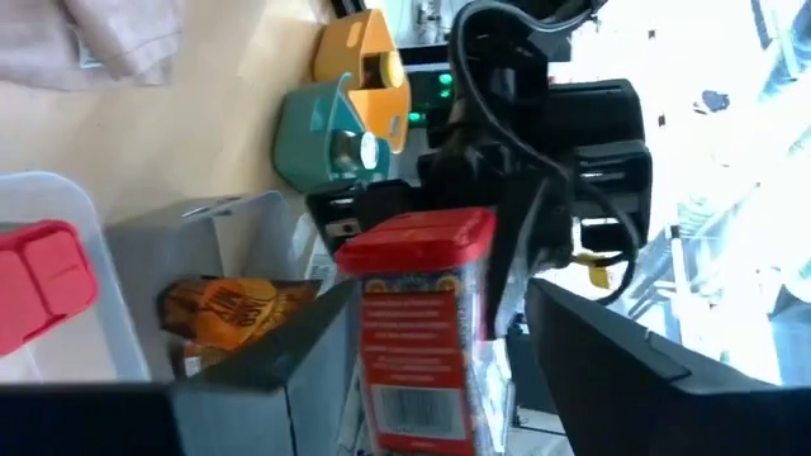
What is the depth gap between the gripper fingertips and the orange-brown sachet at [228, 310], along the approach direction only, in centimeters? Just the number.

19.3

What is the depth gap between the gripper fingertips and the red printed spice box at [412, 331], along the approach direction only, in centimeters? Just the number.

0.8

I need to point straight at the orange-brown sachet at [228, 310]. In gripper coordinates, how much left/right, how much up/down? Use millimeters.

left by 155; down by 127

